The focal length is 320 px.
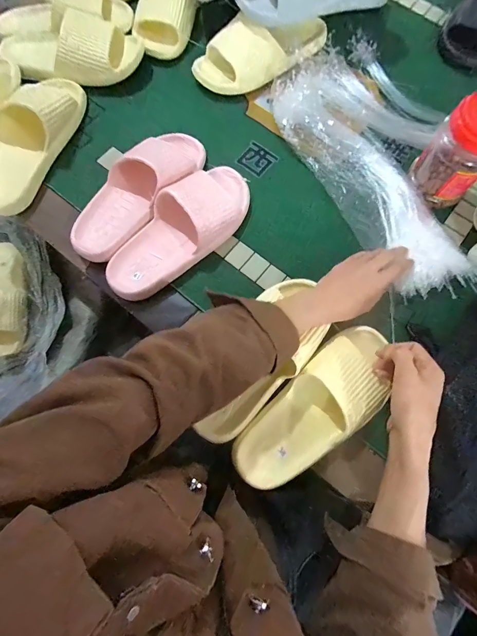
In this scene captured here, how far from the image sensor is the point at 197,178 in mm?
492

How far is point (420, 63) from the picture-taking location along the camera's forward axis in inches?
24.07

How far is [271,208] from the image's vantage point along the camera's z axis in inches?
20.04

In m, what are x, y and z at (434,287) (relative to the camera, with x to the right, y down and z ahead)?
(0.288, -0.045, 0.473)

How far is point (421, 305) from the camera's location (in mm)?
472

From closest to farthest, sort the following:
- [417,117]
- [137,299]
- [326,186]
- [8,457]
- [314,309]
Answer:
[8,457], [314,309], [137,299], [326,186], [417,117]

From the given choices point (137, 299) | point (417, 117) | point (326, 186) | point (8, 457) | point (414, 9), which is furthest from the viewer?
point (414, 9)

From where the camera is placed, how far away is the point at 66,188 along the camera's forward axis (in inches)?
21.96

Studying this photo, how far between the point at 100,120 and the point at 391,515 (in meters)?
0.720

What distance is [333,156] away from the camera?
21.14 inches

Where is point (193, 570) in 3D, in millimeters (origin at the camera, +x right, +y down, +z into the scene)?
(-34, 187, 239)

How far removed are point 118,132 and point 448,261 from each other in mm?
593

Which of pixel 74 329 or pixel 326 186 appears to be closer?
pixel 326 186

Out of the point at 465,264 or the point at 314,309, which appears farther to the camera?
the point at 465,264

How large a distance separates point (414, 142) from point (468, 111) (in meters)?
0.163

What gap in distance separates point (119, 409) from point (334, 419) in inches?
11.22

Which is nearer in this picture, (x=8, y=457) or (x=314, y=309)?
(x=8, y=457)

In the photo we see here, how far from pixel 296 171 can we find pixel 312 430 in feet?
1.327

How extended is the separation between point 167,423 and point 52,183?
19.06 inches

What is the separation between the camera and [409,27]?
2.097ft

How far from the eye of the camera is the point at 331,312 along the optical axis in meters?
0.417

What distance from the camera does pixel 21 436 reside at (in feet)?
0.668

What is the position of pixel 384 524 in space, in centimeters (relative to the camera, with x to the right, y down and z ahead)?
(15.2, 21.5, 33.4)
